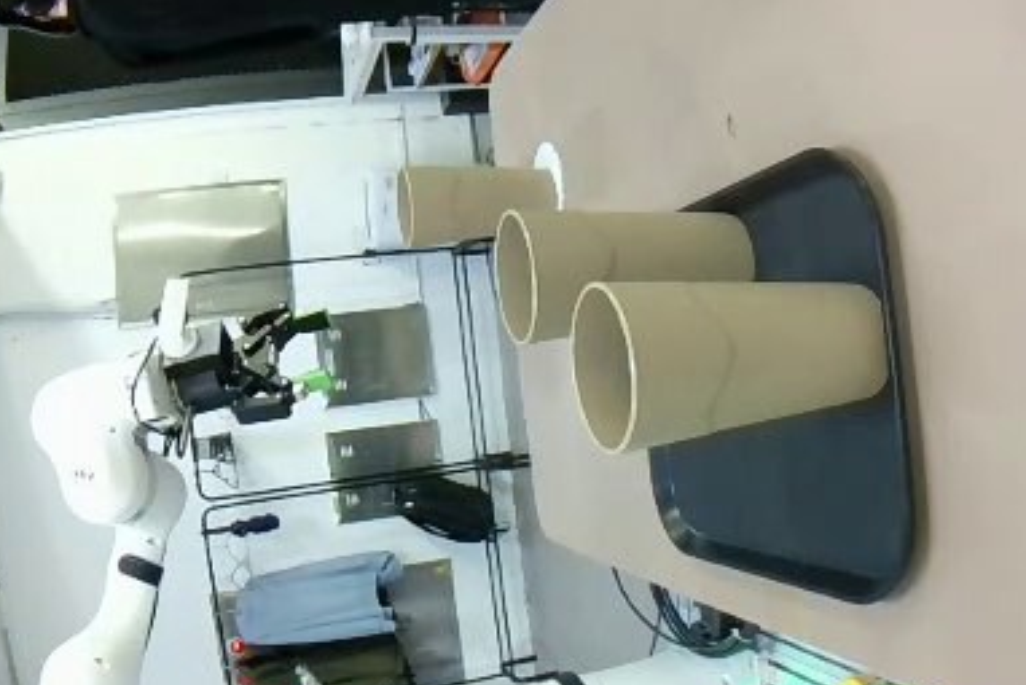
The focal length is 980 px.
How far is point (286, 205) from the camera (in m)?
4.189
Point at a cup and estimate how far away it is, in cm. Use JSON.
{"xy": [551, 256], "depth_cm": 57.0}
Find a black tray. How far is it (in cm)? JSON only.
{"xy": [796, 500], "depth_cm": 62.4}
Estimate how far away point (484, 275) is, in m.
4.484
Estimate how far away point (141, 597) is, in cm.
96.9
